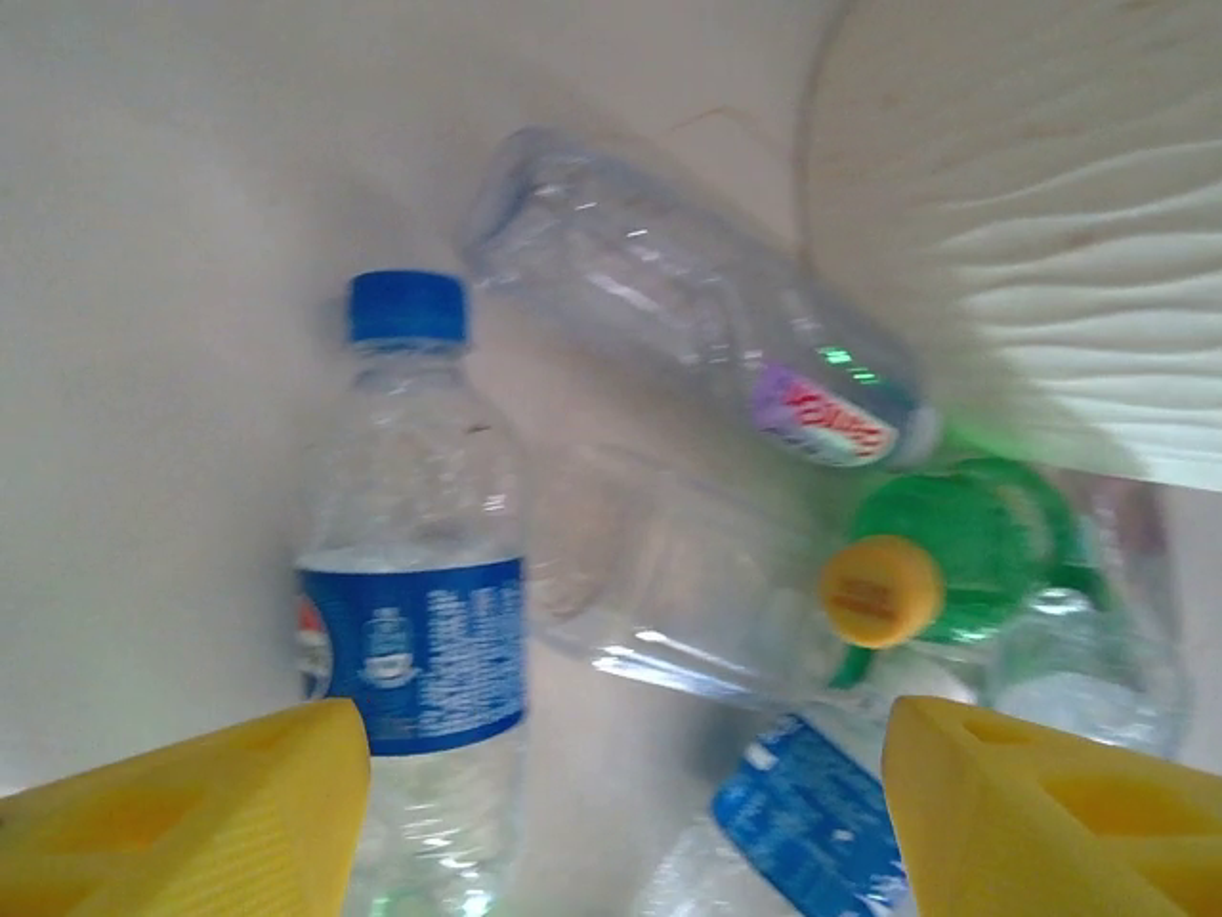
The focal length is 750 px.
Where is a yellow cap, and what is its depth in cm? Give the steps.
Position in the image: (881, 587)
Edge pixels: (829, 617), (935, 564)
Apparent size = √((935 - 829)² + (617 - 564)²) = 119 px
Physical size ≈ 3.4 cm
Depth = focal length · physical size / apparent size = 750 · 3.4 / 119 = 21.4 cm
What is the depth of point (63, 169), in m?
0.17
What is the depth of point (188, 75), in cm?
18.4
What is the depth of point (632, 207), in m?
0.21
